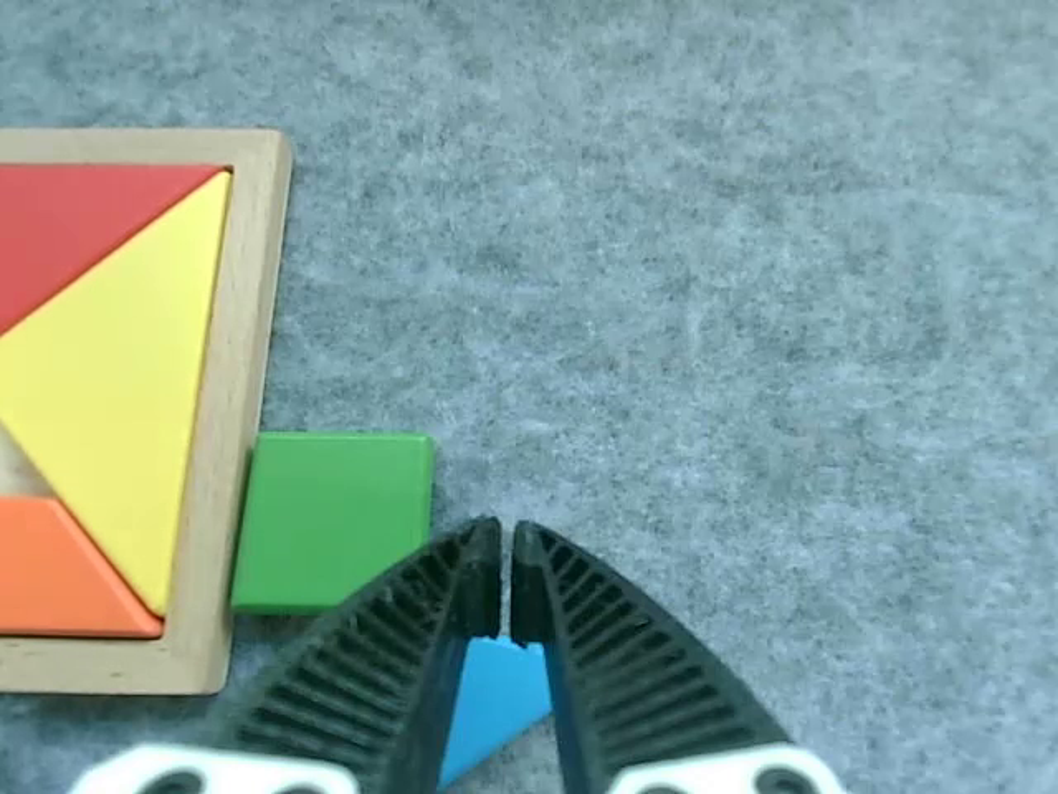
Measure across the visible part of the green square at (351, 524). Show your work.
Physical size ≈ 3.6 cm
Edge pixels: (243, 522), (428, 526)
Apparent size = sqrt((428 - 243)^2 + (526 - 522)^2) = 185 px
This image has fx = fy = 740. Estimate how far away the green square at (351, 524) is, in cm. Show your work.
Depth = focal length * physical size / apparent size = 740 * 3.6 / 185 = 14.4 cm
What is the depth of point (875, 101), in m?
0.183
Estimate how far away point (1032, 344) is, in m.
0.164
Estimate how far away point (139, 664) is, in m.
0.137
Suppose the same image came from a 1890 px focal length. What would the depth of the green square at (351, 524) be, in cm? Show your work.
Depth = focal length * physical size / apparent size = 1890 * 3.6 / 185 = 36.8 cm
